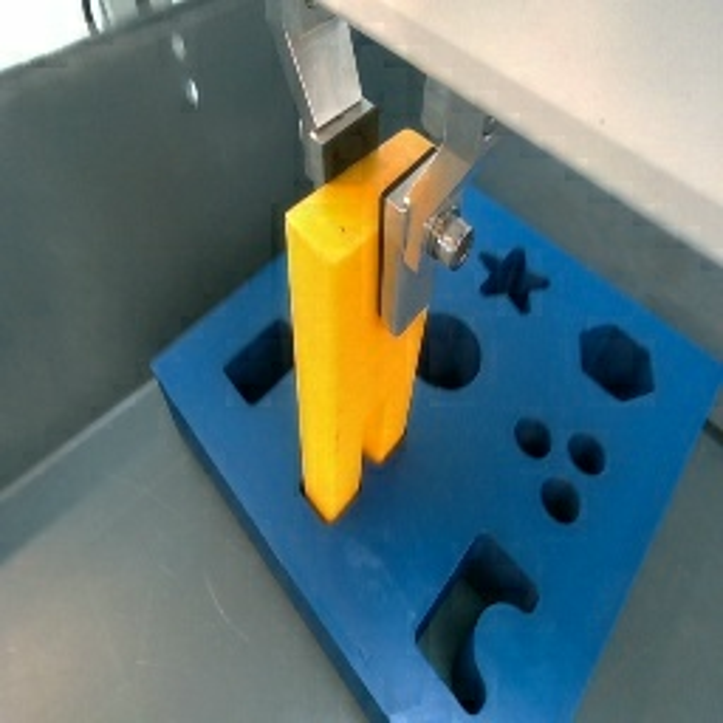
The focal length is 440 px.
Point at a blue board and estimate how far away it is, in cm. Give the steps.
Location: (484, 571)
Endpoints: (284, 581), (669, 328)
Span in pixels = sqrt((669 - 284)^2 + (581 - 328)^2) = 461 px
True span: about 23.9 cm
Distance = focal length * true span / span in pixels = 440 * 23.9 / 461 = 22.8 cm
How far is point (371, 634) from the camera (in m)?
0.179
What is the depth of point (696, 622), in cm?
22.9
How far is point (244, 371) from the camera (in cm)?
25.6
